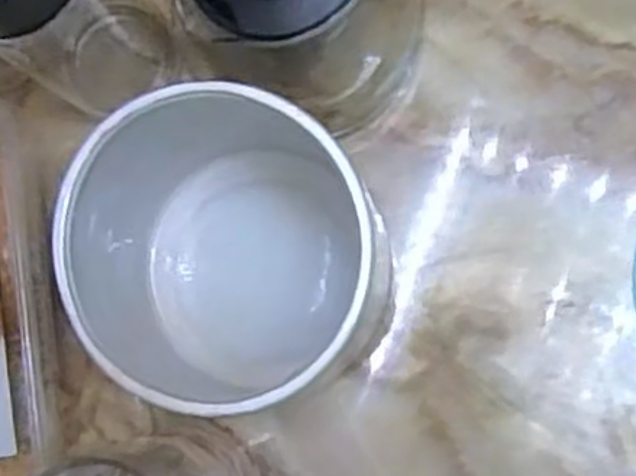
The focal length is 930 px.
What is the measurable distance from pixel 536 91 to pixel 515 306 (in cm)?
11.1

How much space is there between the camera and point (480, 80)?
0.497 meters

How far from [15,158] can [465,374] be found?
0.816 ft

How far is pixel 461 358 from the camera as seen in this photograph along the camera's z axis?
47.9 cm

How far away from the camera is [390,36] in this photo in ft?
1.661

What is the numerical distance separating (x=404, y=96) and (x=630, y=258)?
5.65 inches

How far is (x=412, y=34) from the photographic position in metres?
0.505

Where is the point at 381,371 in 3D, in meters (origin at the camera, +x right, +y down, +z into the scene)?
(0.033, 0.069, 0.478)

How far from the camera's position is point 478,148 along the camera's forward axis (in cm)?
49.1

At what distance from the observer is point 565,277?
481 millimetres

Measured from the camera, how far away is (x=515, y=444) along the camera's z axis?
47.5 cm

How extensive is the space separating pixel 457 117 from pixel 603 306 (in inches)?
4.85

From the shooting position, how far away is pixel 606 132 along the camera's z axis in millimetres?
487

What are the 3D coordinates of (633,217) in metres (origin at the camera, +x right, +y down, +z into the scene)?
(0.162, -0.009, 0.481)

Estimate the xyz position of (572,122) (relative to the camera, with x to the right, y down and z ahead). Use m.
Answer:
(0.131, -0.058, 0.490)

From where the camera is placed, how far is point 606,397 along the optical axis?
47.2cm

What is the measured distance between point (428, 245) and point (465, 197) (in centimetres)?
3.2
